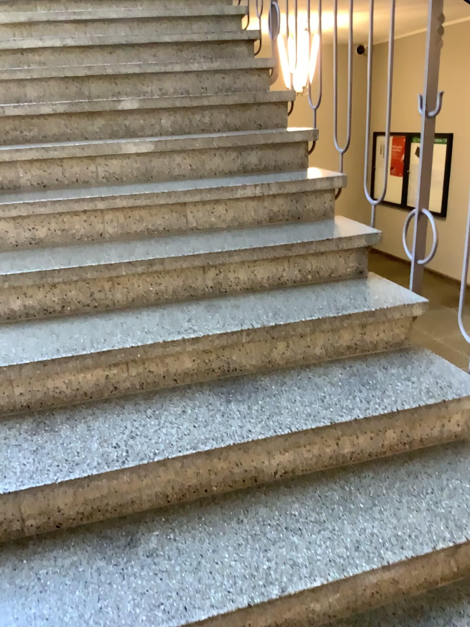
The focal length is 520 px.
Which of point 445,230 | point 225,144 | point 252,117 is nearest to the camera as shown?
point 445,230

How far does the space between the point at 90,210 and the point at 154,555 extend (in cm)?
121

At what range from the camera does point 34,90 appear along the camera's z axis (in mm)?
2486

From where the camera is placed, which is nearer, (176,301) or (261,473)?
(261,473)

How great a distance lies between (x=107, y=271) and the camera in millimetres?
1695

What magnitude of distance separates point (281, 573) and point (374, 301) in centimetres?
88

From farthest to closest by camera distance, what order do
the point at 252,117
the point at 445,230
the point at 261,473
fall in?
the point at 252,117
the point at 445,230
the point at 261,473

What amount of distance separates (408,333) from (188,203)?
0.92 meters

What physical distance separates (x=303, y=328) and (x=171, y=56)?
5.78ft

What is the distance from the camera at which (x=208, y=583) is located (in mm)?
1085

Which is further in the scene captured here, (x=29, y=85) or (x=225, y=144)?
(x=29, y=85)

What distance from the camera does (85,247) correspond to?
1.88m

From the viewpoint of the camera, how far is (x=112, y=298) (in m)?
1.72

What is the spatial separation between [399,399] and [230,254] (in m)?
0.72

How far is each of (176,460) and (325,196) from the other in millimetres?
1283

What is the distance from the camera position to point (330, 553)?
1.15 metres

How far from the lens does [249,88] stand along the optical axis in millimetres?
2494

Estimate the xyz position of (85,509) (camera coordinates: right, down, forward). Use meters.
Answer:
(-0.36, 0.49, 1.26)

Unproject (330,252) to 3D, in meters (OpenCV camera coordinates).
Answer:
(0.34, -0.19, 1.84)

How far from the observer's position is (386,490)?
1.33 metres

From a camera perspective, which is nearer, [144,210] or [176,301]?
[176,301]

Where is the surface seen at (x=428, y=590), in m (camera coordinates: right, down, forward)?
(0.45, 0.66, 1.23)

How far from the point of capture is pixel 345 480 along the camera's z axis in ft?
4.53
